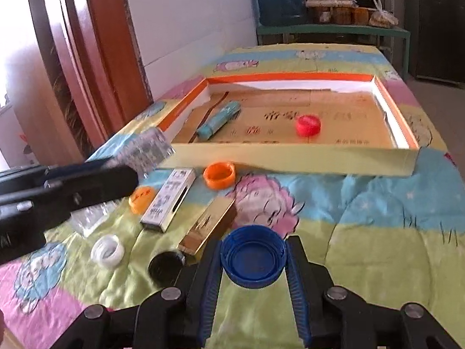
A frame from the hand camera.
If the photo is revealed on screen with a downward wipe, which of the blue cap located at column 251, row 252 or the red cap located at column 308, row 126 shows up first?

the red cap

If the red cap located at column 308, row 126 and the orange cap located at column 221, row 173 swapped places, would the red cap located at column 308, row 126 end up farther right in the picture?

no

Would the lens need a shorter focus distance for the blue cap located at column 251, row 252 than for the red cap located at column 308, row 126?

yes

If a function returns true when its first argument is farther from the camera, does `check(the orange cap located at column 221, row 173, the blue cap located at column 251, row 252)` return true?

yes

If a finger tracing straight across the picture must touch the red cap located at column 308, row 126 before the orange cap located at column 221, row 173, does it start from the left or right?

right

